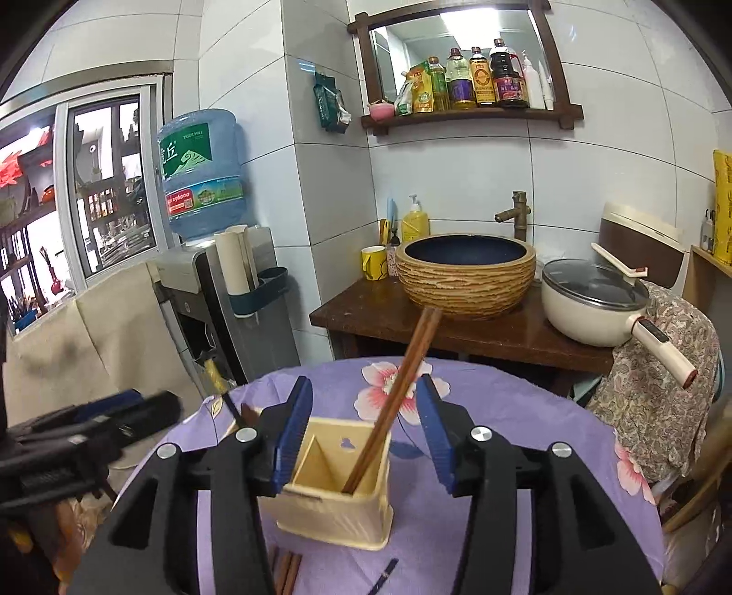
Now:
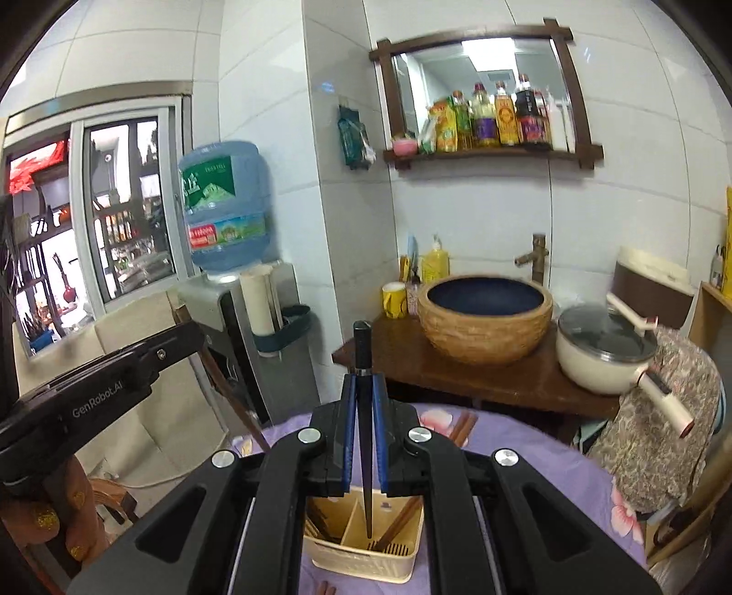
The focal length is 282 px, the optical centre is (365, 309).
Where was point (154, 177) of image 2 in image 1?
[136, 156]
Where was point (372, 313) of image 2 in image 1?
[351, 275]
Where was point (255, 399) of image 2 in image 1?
[233, 366]
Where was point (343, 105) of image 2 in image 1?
[319, 73]
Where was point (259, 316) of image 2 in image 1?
[234, 275]
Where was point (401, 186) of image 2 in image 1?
[380, 152]
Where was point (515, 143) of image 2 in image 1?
[491, 102]
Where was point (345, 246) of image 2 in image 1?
[321, 206]
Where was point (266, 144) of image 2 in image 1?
[243, 114]
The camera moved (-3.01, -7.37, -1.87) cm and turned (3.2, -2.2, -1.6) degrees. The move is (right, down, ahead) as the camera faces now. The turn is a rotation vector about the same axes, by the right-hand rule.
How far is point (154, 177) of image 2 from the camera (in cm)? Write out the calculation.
Match in image 1: (136, 156)
Lens distortion: too large to triangulate
Estimated depth ≈ 74.4 cm
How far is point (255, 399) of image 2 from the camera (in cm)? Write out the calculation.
Match in image 1: (233, 366)
Lens distortion: too large to triangulate
Estimated depth ≈ 79.4 cm
